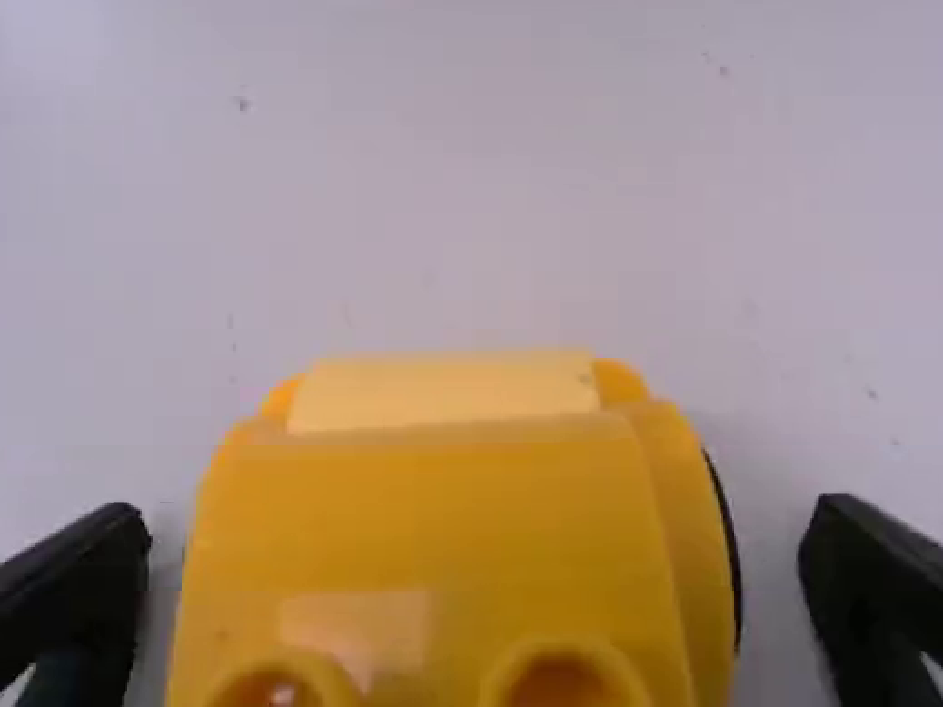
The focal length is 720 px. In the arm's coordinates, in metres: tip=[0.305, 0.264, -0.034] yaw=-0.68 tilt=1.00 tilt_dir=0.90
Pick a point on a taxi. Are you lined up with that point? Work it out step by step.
Taxi: pixel (436, 535)
Going straight down, the gripper lands at: (479, 540)
Offset right in the image ≈ -0.003 m
Offset up in the image ≈ -0.006 m
Image right, in the arm's axes = (cos(yaw), sin(yaw)) = (cos(-0.68), sin(-0.68)) = (0.778, -0.629)
Image up, in the arm's axes = (-sin(yaw), cos(yaw)) = (0.629, 0.778)
Move = offset right * image right + offset up * image up = -0.003 * (0.778, -0.629) + (-0.006) * (0.629, 0.778) = (-0.006, -0.003) m
Target = tip + move = (0.305, 0.264) + (-0.006, -0.003) = (0.299, 0.261) m
Distance to move = sqrt((-0.006)^2 + (-0.003)^2) = 0.007 m
Lined up (within 0.02 m)? 0.007 < 0.02, so yes
